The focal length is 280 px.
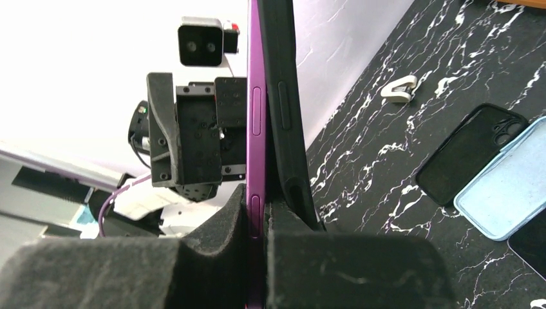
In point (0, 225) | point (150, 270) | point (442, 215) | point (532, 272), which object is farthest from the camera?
point (0, 225)

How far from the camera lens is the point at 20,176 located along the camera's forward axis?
32.48 inches

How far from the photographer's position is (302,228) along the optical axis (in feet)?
0.282

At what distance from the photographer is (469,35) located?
0.473m

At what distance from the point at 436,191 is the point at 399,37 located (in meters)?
0.403

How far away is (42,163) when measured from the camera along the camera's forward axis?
0.716 meters

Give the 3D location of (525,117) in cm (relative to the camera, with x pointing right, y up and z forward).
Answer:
(31.9, 5.1, 35.0)

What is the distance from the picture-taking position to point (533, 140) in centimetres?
33.0

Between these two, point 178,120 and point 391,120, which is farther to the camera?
point 391,120

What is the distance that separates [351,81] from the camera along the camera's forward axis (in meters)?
0.740

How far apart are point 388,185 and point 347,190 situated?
10.6 cm

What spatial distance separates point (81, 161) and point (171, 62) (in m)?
0.382

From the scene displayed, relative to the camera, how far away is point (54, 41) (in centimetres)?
60.6

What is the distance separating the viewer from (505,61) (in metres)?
0.402

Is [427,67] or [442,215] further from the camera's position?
[427,67]

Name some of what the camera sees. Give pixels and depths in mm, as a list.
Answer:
- white clip (398, 88): 543 mm
- purple phone (256, 129): 104 mm
- black phone case (283, 116): 106 mm
- empty black case (467, 154): 392 mm

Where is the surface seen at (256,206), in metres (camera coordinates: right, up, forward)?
(-0.006, -0.019, 0.106)

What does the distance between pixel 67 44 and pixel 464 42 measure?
0.799 metres
